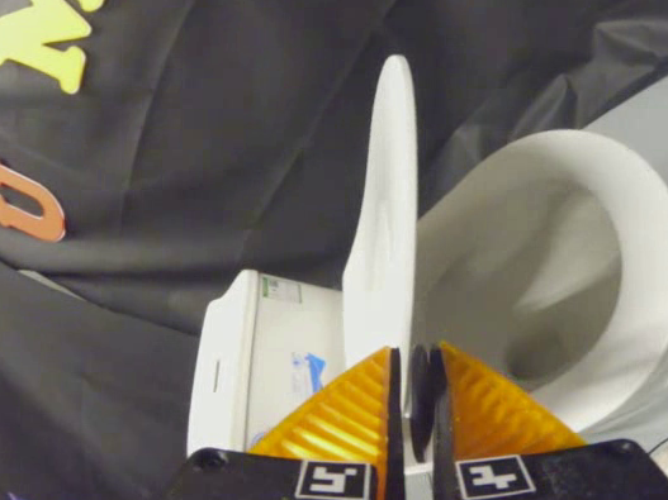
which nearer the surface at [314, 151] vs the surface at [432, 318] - The surface at [432, 318].
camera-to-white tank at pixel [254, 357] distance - 21.9 in.
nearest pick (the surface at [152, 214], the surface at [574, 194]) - The surface at [574, 194].
